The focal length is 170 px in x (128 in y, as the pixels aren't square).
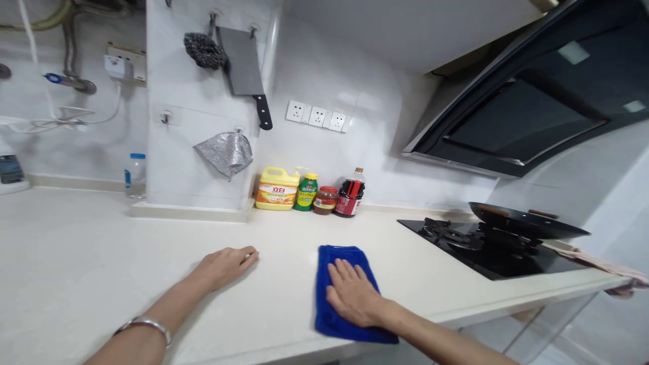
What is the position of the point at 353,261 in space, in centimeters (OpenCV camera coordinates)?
(6.2, 26.4, 42.1)

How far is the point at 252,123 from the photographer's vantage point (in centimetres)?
45.9

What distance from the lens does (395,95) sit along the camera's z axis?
72.6 centimetres

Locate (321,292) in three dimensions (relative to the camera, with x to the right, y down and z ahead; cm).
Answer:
(-1.4, 27.5, 31.3)

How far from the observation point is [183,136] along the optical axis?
0.429 m

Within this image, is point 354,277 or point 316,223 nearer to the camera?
point 354,277

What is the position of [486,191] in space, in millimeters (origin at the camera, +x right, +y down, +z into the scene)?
(1158, 92, 1218)

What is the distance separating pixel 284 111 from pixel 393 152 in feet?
1.801

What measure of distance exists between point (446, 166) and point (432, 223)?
444mm

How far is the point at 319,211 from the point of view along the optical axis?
751 millimetres

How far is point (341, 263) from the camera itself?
0.402 meters

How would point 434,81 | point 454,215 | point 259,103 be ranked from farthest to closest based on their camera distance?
point 454,215 → point 434,81 → point 259,103

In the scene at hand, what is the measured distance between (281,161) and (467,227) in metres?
1.524

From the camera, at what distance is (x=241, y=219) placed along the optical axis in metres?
0.541

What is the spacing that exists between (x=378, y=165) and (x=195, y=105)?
72.1 centimetres

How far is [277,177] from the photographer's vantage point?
0.641 metres

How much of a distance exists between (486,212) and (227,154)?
1.180 meters

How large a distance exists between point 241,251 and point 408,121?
912 mm

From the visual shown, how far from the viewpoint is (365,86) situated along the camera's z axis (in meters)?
0.673

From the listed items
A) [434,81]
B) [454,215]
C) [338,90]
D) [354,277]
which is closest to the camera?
[354,277]

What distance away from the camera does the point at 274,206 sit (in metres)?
0.674
